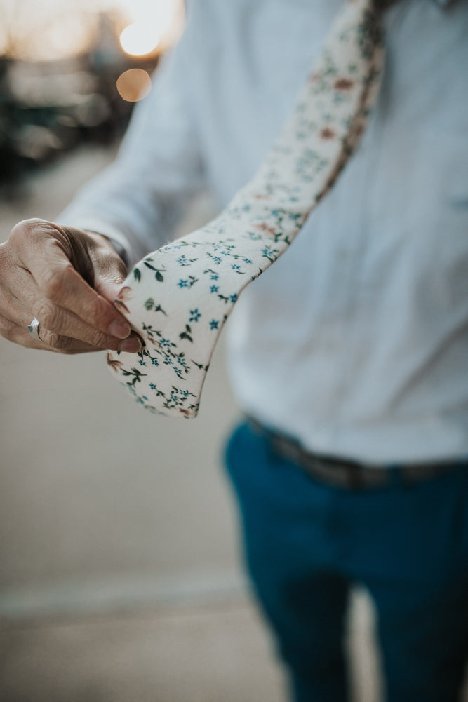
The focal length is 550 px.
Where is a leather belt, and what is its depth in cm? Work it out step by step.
Location: (348, 468)
Endpoints: (249, 426), (455, 468)
Apparent size = √((455 - 249)² + (468 - 426)²) = 210 px
Physical size ≈ 25.0 cm
Depth = focal length × physical size / apparent size = 550 × 25.0 / 210 = 65.5 cm
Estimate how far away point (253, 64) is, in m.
0.606
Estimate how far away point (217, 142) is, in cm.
63.3
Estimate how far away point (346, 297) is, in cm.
59.1
